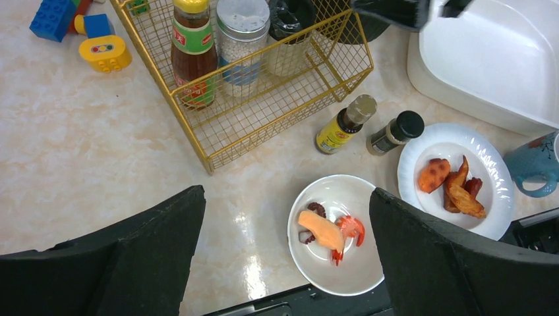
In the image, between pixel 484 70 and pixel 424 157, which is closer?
pixel 424 157

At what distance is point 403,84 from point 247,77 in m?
0.313

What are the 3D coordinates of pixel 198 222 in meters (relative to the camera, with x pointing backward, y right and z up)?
(-0.140, -0.042, -0.032)

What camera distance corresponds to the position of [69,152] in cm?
40.5

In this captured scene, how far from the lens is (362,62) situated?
52.9 cm

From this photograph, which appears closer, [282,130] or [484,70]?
[282,130]

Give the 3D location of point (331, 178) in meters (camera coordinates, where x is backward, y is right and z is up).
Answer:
(-0.390, 0.065, -0.027)

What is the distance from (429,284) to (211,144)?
39.4 centimetres

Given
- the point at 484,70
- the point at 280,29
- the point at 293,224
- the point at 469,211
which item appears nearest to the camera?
the point at 280,29

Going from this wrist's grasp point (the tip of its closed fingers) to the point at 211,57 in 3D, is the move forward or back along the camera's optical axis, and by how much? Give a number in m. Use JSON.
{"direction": "forward", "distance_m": 0.165}

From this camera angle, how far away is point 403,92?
0.529 metres

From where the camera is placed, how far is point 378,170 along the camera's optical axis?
48.1 centimetres

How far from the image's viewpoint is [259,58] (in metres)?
0.347

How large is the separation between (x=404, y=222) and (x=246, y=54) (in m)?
0.273

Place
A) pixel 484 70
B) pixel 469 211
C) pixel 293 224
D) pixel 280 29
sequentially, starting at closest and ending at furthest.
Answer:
pixel 280 29 → pixel 293 224 → pixel 469 211 → pixel 484 70

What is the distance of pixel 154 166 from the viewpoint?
16.56 inches

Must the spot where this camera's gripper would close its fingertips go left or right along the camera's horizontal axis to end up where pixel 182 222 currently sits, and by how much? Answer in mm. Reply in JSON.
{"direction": "left", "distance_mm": 42}

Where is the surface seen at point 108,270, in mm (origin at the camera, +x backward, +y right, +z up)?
(-70, -44, -28)

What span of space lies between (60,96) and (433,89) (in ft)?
1.966

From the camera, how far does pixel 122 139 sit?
1.384 ft

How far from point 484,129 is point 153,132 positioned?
0.592 metres

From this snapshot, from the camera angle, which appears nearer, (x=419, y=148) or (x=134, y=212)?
(x=134, y=212)

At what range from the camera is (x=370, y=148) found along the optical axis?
0.480m

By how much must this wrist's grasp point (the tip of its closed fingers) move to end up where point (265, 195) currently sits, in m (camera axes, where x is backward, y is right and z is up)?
(-0.290, -0.029, -0.038)

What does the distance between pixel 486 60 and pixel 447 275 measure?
66.8 cm

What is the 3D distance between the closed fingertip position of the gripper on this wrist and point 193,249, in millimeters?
51

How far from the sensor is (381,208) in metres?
0.130
